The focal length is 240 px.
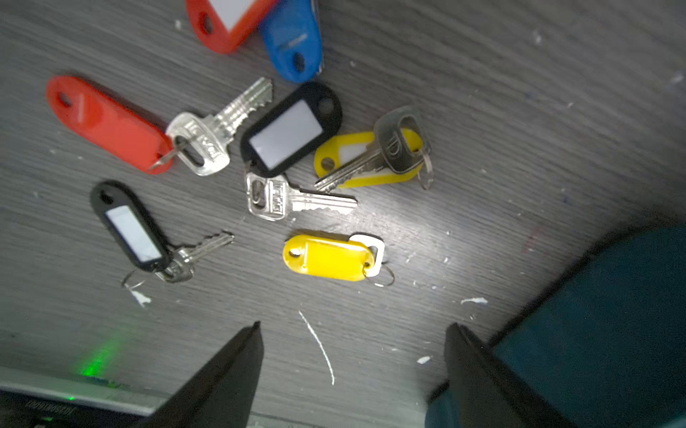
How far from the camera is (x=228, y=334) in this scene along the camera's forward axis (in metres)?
0.162

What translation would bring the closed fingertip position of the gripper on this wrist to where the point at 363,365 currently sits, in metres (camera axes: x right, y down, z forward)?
(0.012, 0.058, 0.081)

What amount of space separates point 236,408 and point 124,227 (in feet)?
0.331

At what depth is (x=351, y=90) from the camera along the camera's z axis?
96 mm

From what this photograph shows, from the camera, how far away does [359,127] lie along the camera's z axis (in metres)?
0.103

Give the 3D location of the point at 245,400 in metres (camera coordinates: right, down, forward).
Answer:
(-0.036, 0.063, 0.083)

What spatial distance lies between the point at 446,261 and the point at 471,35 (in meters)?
0.099

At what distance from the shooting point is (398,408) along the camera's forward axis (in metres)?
0.202

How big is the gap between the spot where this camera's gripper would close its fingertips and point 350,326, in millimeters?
66

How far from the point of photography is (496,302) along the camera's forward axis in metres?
0.148

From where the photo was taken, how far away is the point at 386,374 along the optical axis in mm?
180

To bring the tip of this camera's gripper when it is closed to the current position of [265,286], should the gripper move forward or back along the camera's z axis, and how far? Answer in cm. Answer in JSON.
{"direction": "forward", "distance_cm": 4.7}

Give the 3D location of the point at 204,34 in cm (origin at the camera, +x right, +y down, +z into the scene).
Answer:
(-5.1, -5.8, 8.5)

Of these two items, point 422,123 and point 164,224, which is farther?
point 164,224

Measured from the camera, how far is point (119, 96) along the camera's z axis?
9.7 centimetres

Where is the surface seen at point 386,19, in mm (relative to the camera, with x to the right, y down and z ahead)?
(14, -63, 86)

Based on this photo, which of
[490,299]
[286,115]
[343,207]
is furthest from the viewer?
[490,299]

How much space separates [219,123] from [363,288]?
0.358ft

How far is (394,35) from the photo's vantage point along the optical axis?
88 millimetres

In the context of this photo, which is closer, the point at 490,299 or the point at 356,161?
the point at 356,161

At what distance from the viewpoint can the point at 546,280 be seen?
14.0 cm

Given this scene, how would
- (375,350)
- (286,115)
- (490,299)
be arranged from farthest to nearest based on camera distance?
(375,350) > (490,299) > (286,115)

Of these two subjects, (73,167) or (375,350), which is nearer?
(73,167)

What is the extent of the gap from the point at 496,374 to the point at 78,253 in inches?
7.98

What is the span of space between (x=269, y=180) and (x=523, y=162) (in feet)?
0.383

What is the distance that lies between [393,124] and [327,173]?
34 millimetres

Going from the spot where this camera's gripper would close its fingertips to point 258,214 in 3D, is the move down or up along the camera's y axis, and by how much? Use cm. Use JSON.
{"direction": "up", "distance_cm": 4.7}
